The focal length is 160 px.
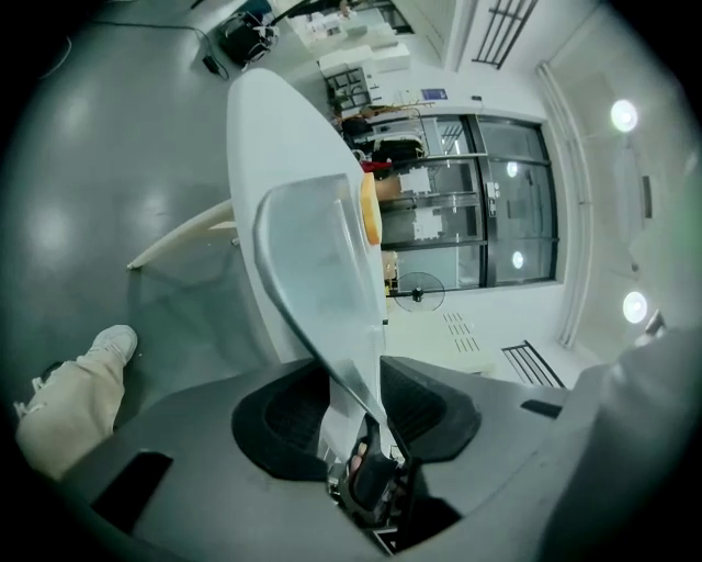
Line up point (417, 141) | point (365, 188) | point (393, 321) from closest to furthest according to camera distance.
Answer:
point (365, 188) < point (393, 321) < point (417, 141)

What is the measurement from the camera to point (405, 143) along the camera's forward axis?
208.5cm

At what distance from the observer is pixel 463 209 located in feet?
8.312

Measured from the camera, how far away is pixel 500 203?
7.508 ft

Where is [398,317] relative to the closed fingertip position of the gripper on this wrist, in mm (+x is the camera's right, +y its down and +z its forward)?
(142, 82, 434)

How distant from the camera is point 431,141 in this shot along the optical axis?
228.1 cm

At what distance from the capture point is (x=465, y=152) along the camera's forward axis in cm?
221.6

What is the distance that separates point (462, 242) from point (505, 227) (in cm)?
93.1

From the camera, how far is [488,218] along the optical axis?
243.0cm

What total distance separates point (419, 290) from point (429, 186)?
6.130 ft

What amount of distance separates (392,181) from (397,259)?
57.28 inches

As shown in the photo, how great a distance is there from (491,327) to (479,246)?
5.332 ft

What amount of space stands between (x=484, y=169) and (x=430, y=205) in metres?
1.247

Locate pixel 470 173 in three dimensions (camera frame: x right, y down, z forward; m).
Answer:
(2.064, -1.869, 2.316)

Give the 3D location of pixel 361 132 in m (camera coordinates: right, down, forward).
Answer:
(0.121, -2.634, 2.410)

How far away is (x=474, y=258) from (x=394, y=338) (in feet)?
10.476

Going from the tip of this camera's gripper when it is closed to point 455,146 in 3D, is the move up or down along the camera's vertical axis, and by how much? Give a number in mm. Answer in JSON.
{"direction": "up", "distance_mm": 2434}

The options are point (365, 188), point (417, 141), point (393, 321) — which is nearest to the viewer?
point (365, 188)

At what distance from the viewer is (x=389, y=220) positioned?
9.631 feet

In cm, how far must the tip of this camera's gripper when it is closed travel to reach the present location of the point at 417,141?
305.4

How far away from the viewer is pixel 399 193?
275.5 cm

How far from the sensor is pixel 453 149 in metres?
2.266

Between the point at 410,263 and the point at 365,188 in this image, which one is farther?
the point at 410,263

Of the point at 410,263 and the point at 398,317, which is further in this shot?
the point at 410,263

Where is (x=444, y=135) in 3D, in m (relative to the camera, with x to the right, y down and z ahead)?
(1.634, -2.593, 2.220)
